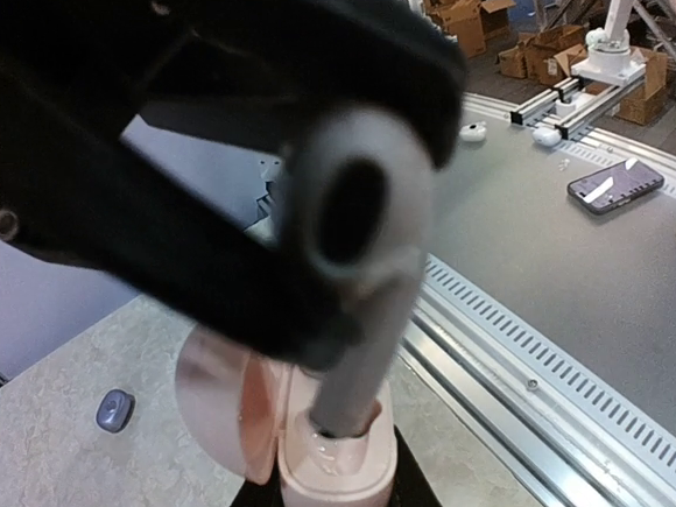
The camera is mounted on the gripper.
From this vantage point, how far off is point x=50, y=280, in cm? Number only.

63

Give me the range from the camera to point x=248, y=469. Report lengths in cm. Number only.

6

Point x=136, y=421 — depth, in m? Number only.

0.45

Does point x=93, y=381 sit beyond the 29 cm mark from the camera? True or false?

True

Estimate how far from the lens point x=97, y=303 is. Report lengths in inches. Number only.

27

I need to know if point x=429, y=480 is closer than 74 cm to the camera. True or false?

True

